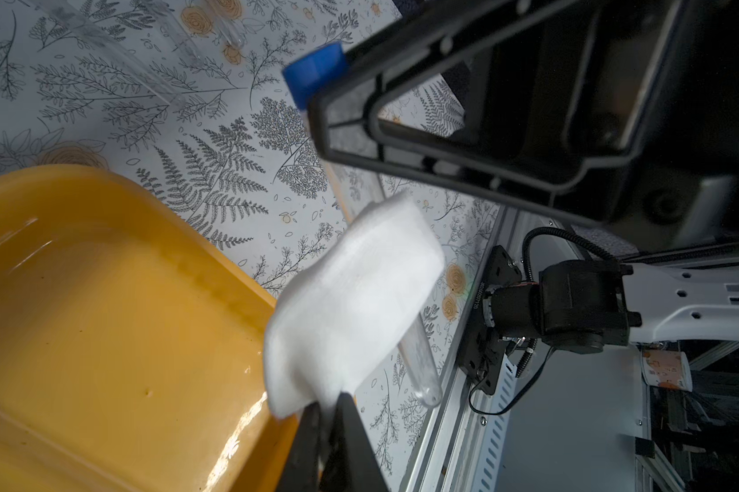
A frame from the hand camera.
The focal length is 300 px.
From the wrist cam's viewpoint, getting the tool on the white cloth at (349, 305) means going up.
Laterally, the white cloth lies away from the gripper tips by 0.7 cm to the right.
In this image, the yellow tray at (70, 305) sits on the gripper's left.
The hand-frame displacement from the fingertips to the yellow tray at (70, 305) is 16.1 cm to the left, 3.4 cm down and 8.8 cm forward.
